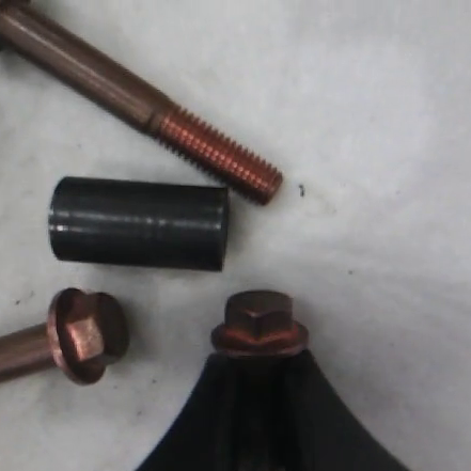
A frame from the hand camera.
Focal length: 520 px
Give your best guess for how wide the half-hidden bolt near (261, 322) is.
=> I'd estimate 0.6 inches.
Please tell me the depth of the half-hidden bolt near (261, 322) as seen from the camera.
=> I'd say 4.0 inches.
